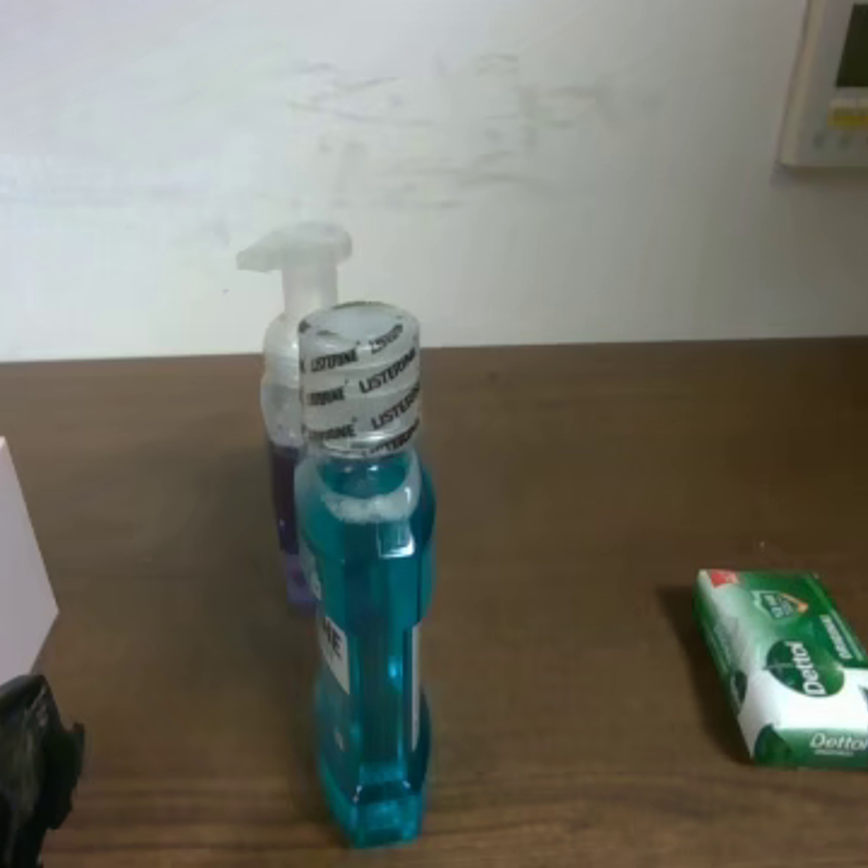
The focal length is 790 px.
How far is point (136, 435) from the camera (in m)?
0.51
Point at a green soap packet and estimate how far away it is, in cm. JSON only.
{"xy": [796, 671], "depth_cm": 28.9}
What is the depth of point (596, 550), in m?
0.41
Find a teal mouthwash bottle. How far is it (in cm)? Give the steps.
Pixel: (362, 481)
Edge pixels: (309, 578), (429, 568)
Size in pixels = √((429 − 309)² + (578 − 568)²) = 120 px
Real size ≈ 3.3 cm
Distance = focal length × real size / size in pixels = 790 × 3.3 / 120 = 21.7 cm
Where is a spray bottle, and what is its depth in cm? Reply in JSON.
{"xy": [305, 251], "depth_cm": 58.4}
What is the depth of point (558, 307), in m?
0.64
